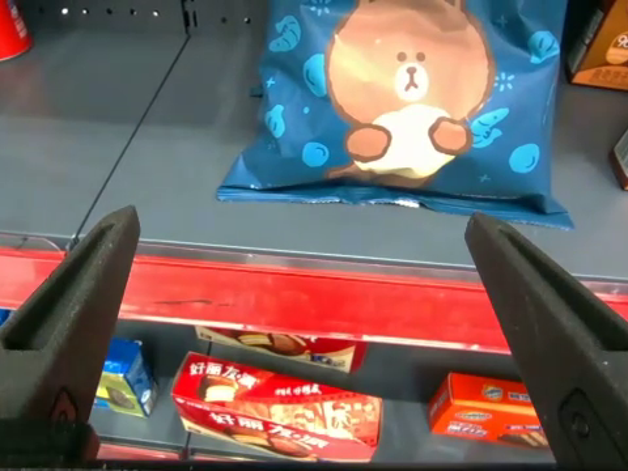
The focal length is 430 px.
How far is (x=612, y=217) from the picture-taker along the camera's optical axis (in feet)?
0.868

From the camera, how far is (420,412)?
57.0 cm

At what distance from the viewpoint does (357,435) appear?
45.3 cm

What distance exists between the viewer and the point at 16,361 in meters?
0.069

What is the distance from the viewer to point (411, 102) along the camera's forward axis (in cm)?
21.0

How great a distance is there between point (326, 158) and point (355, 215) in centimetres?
4.2

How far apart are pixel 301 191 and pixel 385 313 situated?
0.083 metres

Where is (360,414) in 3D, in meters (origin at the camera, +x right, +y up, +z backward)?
(0.049, -0.190, -0.462)

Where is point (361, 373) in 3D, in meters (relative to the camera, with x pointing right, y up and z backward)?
(0.065, -0.190, -0.598)

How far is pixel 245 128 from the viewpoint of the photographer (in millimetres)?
297

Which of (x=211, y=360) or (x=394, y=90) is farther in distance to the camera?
(x=211, y=360)

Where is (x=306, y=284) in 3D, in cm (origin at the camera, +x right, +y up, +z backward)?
(-0.4, -2.6, -22.7)

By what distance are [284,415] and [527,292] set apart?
41.3 centimetres

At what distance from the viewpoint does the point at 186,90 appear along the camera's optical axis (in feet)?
1.075

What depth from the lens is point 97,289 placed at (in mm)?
90

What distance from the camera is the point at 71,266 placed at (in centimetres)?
9.0

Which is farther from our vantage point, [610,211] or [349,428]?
[349,428]

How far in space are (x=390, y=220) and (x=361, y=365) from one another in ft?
1.321

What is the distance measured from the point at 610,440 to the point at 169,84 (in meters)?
0.344

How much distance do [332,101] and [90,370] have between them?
0.538ft

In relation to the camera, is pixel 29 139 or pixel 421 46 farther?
pixel 29 139

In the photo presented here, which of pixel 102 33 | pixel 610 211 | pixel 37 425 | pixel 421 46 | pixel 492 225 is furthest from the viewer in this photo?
pixel 102 33

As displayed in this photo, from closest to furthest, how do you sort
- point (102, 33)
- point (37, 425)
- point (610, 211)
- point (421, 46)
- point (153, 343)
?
point (37, 425)
point (421, 46)
point (610, 211)
point (102, 33)
point (153, 343)
